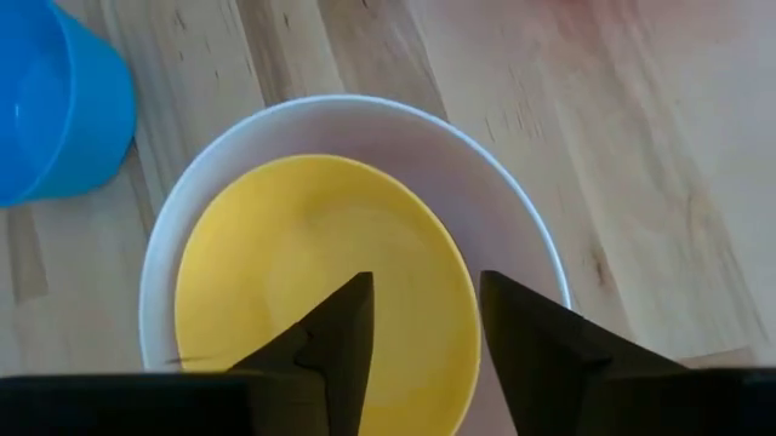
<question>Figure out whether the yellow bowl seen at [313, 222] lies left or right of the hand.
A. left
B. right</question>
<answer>A.</answer>
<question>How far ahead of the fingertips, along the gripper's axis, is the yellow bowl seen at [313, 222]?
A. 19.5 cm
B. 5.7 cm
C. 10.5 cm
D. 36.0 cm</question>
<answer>B.</answer>
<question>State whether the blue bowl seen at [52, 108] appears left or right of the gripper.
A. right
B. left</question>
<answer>B.</answer>
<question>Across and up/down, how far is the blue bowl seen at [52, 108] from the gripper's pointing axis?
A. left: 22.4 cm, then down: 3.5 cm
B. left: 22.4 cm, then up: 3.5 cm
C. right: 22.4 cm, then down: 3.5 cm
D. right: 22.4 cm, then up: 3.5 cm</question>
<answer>B.</answer>
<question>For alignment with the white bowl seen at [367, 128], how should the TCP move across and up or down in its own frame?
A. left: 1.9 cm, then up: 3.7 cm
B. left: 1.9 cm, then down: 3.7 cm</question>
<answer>A.</answer>
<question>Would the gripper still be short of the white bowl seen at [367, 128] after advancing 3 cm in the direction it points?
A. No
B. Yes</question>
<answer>B.</answer>
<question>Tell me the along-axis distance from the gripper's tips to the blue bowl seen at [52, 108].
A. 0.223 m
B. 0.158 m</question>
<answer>B.</answer>
